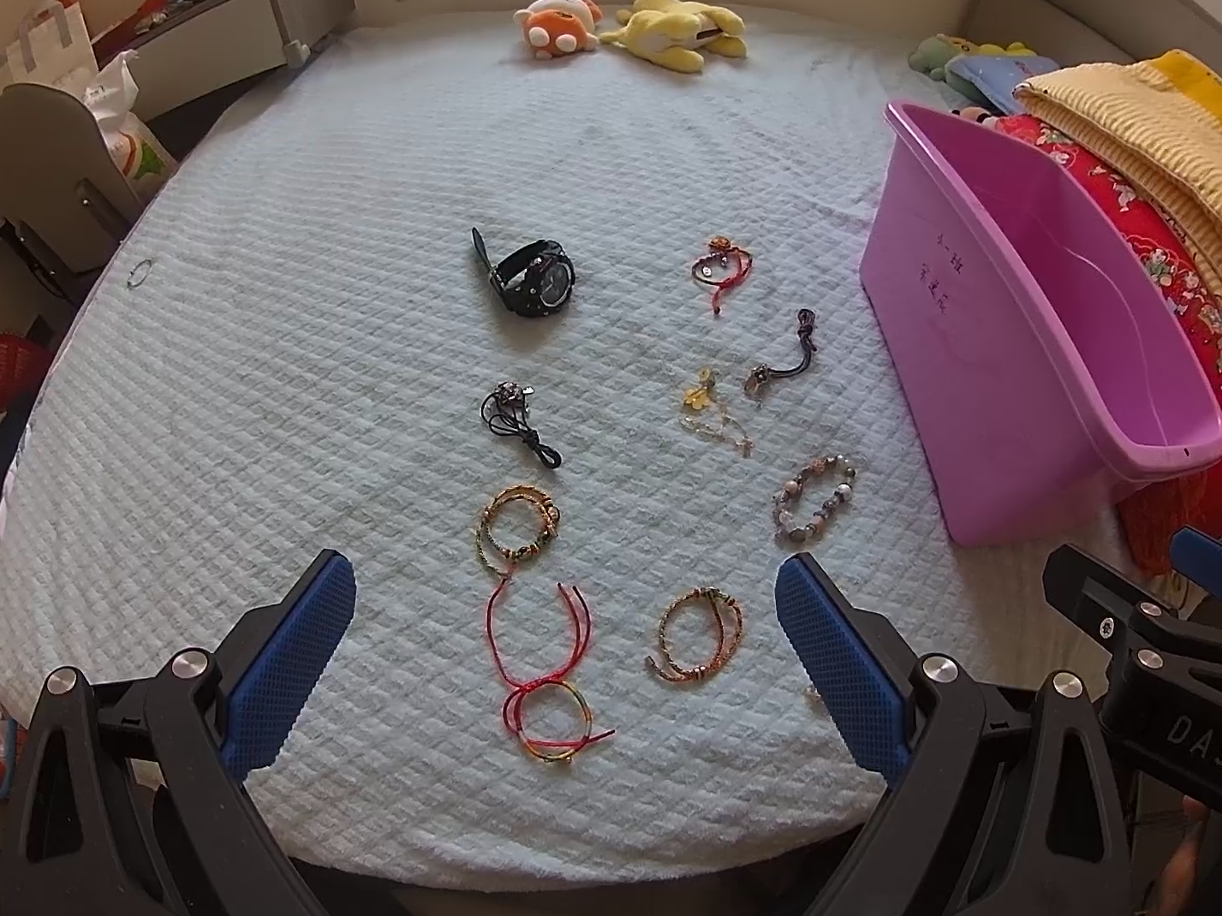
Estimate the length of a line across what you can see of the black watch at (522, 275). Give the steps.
Real size ~ 7.7 cm
Opposite edges: (487, 270), (573, 284)
Size in pixels = sqrt((573 - 487)**2 + (284 - 270)**2) = 87 px
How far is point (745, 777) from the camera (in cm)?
24.4
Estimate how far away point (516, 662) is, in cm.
29.3
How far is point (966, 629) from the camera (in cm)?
27.7
